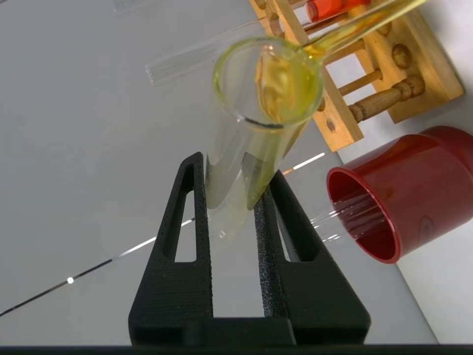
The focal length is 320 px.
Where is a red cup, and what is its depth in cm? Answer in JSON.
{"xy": [428, 176], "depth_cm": 21.3}
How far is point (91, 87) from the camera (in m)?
0.44
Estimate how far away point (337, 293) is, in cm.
7.2
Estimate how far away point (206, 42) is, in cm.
44.5
